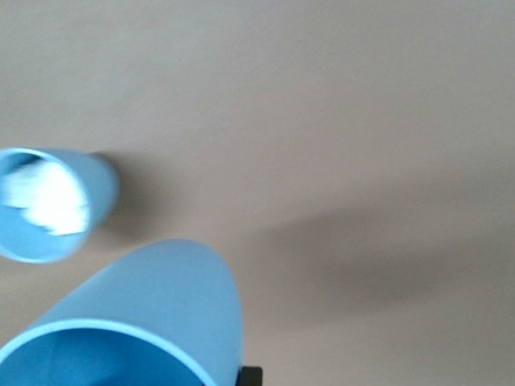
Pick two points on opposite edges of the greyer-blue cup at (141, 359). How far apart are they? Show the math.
Physical span ≈ 7.1 cm
Edges: (2, 348), (239, 367)
Span in the image = √((239 − 2)² + (367 − 348)²) = 238 px
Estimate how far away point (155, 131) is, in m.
0.390
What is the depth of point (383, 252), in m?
0.420
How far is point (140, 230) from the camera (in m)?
0.412
